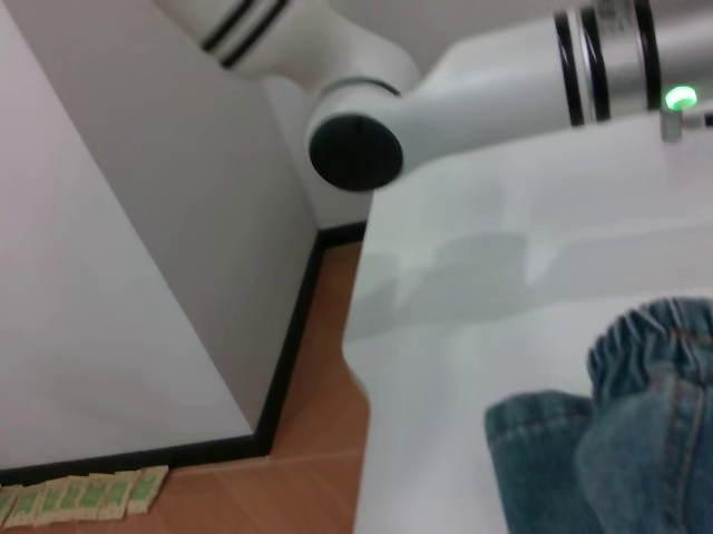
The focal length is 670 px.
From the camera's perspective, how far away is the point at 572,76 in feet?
1.04

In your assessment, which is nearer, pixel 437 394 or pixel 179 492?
pixel 437 394

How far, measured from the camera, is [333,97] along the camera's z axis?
33.6cm

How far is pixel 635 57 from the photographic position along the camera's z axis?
31.1 cm

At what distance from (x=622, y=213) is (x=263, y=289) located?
3.406 feet

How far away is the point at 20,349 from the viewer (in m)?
1.16

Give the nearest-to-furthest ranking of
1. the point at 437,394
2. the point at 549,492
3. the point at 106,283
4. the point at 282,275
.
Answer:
the point at 549,492 → the point at 437,394 → the point at 106,283 → the point at 282,275

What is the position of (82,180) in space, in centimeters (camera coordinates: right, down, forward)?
(-39.1, -12.3, 94.7)

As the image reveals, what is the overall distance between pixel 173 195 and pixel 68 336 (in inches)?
11.62

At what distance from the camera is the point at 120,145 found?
99.1cm

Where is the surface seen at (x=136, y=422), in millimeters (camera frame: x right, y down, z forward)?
(-422, 285, 1260)

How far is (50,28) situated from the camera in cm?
88.1

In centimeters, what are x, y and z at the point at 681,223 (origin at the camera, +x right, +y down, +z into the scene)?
(18.6, -2.7, 39.8)

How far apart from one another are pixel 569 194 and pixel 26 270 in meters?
0.89

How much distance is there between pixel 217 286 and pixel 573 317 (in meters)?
0.93

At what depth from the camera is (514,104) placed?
1.053 feet

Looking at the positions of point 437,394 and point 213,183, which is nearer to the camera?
point 437,394

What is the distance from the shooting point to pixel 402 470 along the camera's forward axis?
30.7cm

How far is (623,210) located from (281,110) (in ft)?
4.15

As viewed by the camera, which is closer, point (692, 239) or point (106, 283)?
point (692, 239)

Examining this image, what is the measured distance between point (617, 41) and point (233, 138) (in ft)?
3.69

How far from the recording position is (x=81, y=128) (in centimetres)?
91.1

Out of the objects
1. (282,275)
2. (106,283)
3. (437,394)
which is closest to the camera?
(437,394)
